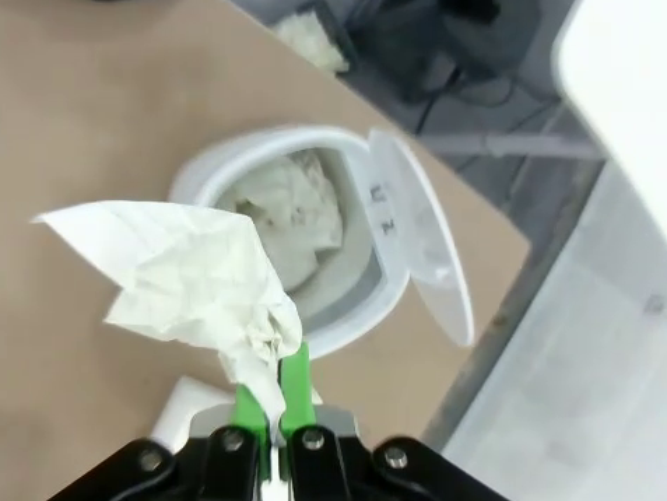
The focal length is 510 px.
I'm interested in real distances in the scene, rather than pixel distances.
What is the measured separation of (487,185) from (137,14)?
1413mm

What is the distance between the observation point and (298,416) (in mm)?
115

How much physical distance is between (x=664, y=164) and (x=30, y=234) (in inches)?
30.66

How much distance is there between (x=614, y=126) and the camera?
56.7 centimetres

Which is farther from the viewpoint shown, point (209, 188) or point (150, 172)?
point (150, 172)

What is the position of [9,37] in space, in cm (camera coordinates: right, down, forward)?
(-24.1, -16.1, 30.2)

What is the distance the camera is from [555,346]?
1569 mm

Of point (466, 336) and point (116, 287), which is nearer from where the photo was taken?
point (466, 336)

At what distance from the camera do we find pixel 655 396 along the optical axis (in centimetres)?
118.8

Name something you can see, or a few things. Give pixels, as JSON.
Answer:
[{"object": "crumpled paper", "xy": [188, 272]}]

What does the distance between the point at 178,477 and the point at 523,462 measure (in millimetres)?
1602

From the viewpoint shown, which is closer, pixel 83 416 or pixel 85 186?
pixel 85 186

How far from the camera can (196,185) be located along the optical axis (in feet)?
0.954

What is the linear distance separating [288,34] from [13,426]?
1.117m

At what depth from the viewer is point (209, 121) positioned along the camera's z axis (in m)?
0.379

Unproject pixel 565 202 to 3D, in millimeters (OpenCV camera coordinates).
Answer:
(867, -182, 1764)

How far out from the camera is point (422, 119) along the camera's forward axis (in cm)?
142.0

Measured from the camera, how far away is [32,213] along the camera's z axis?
33.8cm
